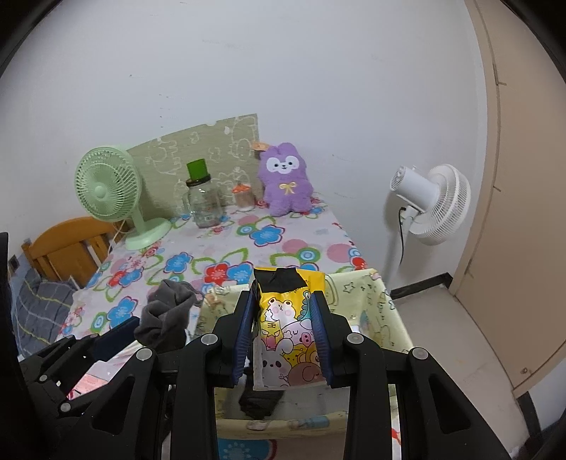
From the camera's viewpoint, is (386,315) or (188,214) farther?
(188,214)

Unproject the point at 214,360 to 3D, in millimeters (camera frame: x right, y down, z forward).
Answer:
(-25, 45, 71)

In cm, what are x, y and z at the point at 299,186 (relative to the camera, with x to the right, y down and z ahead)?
(4.8, -15.1, 57.1)

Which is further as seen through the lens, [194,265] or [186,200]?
[186,200]

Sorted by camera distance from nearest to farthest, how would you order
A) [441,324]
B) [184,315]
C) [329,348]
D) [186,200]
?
1. [329,348]
2. [184,315]
3. [186,200]
4. [441,324]

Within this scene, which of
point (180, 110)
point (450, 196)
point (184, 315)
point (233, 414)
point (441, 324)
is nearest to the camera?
point (184, 315)

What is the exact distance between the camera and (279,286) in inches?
4.89

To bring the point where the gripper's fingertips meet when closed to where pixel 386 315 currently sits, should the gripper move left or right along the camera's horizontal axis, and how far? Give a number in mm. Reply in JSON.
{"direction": "right", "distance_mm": 101}

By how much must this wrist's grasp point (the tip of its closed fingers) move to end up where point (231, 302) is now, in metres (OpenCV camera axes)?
(-0.058, 0.032, 0.112)

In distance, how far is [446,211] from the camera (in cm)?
49.2

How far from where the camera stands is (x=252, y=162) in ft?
2.137

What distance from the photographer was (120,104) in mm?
461

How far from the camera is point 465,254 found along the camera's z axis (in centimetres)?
90.9

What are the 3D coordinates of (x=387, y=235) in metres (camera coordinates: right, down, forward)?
(0.456, -0.032, 0.859)

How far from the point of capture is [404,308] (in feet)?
3.527

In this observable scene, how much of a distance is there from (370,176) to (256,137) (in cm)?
42.0

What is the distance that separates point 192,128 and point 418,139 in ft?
2.628

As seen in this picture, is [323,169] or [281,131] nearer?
[281,131]

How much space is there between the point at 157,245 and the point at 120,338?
490 mm

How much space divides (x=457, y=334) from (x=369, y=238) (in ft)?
2.616

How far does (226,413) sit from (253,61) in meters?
0.781

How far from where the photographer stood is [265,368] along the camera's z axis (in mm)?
98

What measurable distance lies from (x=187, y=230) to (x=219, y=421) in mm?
565

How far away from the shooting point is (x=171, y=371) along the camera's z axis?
0.062 metres

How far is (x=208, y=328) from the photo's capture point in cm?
20.4

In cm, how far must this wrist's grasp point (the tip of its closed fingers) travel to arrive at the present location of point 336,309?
14.5

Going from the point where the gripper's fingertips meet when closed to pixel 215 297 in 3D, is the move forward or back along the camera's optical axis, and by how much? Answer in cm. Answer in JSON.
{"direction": "forward", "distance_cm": 10.2}
